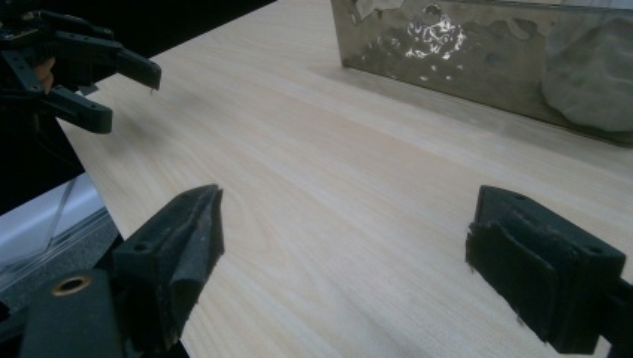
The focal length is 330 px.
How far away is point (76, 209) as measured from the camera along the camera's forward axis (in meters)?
1.316

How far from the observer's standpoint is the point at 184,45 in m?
0.522

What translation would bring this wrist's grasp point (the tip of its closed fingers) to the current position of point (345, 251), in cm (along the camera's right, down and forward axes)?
(0.8, 3.5, 7.3)

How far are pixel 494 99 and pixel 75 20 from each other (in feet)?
1.183

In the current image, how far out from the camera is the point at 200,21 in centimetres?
126.8

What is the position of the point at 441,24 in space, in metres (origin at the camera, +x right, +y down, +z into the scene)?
(0.091, -0.112, 0.235)

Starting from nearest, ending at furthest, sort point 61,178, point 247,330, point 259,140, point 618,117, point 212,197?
point 212,197 < point 247,330 < point 618,117 < point 259,140 < point 61,178

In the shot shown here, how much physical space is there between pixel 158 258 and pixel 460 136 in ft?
0.729

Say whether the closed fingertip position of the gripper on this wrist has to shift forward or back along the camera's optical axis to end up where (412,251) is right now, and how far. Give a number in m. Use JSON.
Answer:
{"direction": "forward", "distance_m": 0.065}

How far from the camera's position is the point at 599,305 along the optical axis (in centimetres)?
6.4

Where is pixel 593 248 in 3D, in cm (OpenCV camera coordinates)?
(5.5, 1.4, 6.4)

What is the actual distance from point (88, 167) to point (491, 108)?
359 millimetres

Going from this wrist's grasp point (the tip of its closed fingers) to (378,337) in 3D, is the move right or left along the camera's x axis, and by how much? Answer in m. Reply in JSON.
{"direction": "right", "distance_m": 0.020}

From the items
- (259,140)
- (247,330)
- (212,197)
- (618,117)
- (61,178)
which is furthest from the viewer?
(61,178)

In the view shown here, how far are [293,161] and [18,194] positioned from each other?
61.25 inches

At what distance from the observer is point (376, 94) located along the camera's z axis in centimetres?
29.8

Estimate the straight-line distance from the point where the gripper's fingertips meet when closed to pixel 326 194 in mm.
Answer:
108

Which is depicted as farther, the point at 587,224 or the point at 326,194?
the point at 326,194

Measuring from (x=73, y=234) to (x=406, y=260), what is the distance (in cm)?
150.4

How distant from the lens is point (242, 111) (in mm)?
325

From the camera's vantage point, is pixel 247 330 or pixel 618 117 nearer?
pixel 247 330

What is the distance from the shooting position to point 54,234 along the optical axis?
1.269 metres

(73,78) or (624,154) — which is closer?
(624,154)

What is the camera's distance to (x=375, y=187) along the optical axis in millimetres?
216

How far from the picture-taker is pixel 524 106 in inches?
8.84

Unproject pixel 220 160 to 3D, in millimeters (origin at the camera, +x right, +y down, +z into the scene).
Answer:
(-81, -16, 274)

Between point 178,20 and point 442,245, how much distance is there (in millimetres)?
1347
